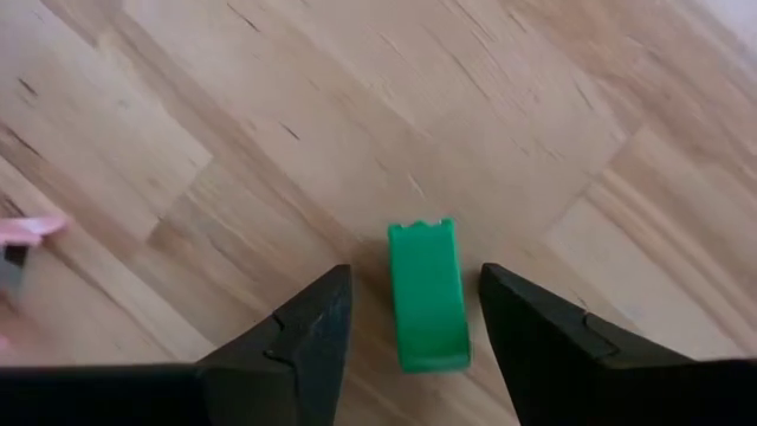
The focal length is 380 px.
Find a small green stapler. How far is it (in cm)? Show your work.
Pixel: (427, 295)
Edge pixels: (422, 220), (436, 372)
Apparent size = sqrt((436 - 422)**2 + (372 - 220)**2) = 153 px
Physical size ~ 3.8 cm
Depth = focal length * physical size / apparent size = 380 * 3.8 / 153 = 9.4 cm
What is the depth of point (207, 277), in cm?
11.6
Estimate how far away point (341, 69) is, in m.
0.110
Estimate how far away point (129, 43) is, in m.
0.114
